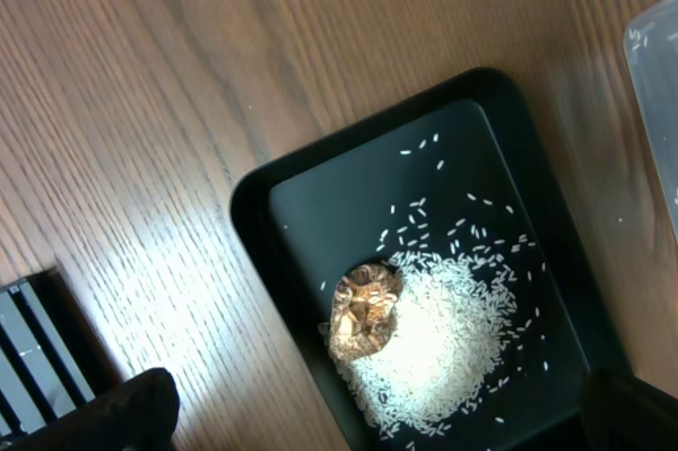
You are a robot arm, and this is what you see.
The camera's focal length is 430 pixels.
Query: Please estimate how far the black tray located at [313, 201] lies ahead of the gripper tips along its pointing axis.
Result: 7.7 inches
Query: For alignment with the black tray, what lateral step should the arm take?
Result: 1.7 inches left
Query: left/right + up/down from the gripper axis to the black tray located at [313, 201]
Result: 1.7 inches left / 1.2 inches down
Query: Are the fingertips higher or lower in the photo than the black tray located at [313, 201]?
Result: lower
